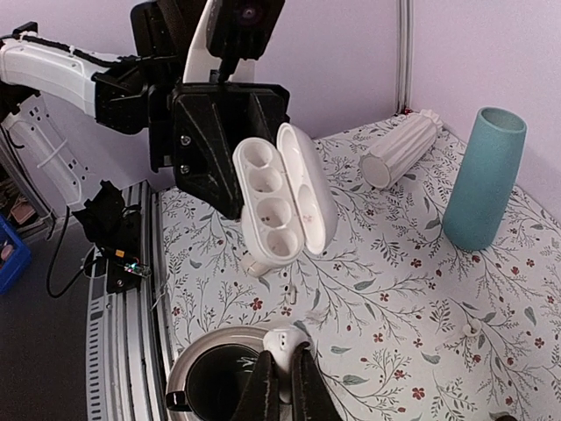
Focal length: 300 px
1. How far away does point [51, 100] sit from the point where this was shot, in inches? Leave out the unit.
19
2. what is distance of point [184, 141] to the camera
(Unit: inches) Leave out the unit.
7
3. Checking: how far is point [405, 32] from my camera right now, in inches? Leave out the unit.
25
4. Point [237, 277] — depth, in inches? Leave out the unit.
18
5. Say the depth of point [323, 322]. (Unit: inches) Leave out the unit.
15
